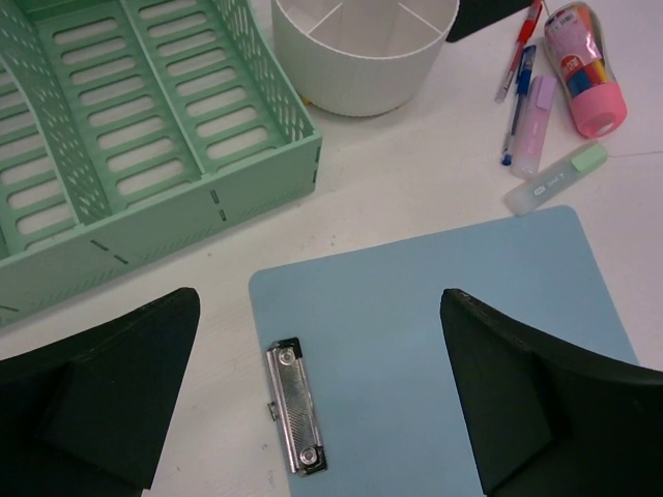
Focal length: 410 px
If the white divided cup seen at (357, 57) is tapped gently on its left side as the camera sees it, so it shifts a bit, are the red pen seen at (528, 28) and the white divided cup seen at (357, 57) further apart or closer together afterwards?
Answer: Closer together.
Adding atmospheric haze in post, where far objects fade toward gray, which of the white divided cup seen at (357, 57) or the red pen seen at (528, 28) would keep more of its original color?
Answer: The white divided cup.
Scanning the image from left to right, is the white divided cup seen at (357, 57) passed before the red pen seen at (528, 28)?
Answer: Yes.
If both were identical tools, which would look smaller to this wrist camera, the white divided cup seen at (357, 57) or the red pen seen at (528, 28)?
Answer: The red pen.
